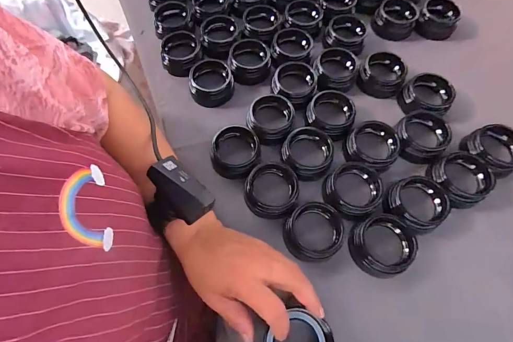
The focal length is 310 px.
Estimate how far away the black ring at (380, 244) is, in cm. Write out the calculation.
Edges: (348, 245), (417, 245)
Physical size ≈ 8.0 cm
Size in pixels = 417 - 348 = 69 px
Distance = focal length * physical size / size in pixels = 310 * 8.0 / 69 = 35.9 cm
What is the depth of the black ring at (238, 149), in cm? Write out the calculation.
Edges: (235, 125), (235, 179)
Physical size ≈ 7.1 cm
Size in pixels = 179 - 125 = 54 px
Distance = focal length * physical size / size in pixels = 310 * 7.1 / 54 = 40.8 cm
